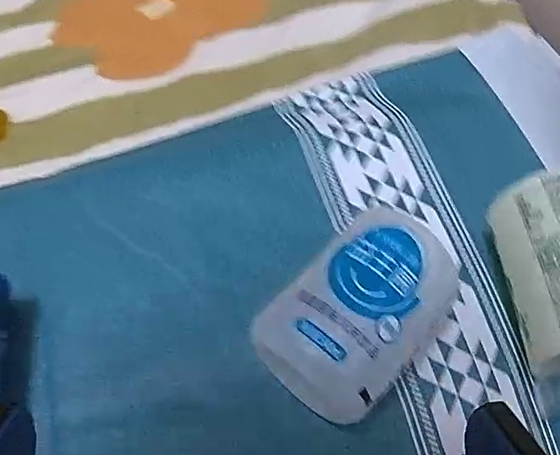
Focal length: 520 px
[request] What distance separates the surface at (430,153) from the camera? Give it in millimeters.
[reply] 295 mm
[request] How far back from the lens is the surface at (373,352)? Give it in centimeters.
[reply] 17.9 cm
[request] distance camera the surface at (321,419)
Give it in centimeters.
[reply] 21.9 cm
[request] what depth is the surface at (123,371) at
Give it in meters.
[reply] 0.228 m
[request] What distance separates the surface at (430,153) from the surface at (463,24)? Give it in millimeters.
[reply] 368 mm
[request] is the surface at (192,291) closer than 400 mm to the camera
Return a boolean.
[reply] true
